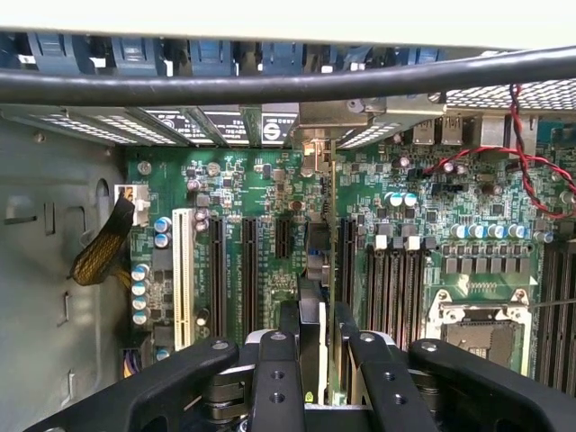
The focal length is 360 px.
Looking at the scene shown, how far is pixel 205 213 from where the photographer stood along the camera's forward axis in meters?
0.220

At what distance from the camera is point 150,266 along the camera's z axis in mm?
222

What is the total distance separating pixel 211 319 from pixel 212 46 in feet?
0.563

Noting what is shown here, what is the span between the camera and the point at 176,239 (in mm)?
210

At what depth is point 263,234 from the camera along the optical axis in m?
0.226

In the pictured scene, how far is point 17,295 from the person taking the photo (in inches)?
5.19

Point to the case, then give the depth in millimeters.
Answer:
[45,315], 150 millimeters

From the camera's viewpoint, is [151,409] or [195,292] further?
[195,292]

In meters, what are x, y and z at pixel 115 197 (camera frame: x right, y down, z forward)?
(-0.095, -0.013, 0.195)

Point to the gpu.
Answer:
(318, 252)

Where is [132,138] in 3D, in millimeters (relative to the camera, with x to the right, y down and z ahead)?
(-79, -42, 179)

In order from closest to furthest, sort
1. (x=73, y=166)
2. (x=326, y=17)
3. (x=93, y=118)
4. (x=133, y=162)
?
(x=326, y=17)
(x=93, y=118)
(x=73, y=166)
(x=133, y=162)

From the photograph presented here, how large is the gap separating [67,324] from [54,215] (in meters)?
0.053

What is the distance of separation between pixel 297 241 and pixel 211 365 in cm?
13.7

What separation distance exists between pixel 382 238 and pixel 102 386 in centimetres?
18.4

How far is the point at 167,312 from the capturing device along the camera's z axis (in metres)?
0.224

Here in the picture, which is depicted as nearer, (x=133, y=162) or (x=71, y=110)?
(x=71, y=110)

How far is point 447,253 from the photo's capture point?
0.236m

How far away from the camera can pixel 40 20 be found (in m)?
0.066
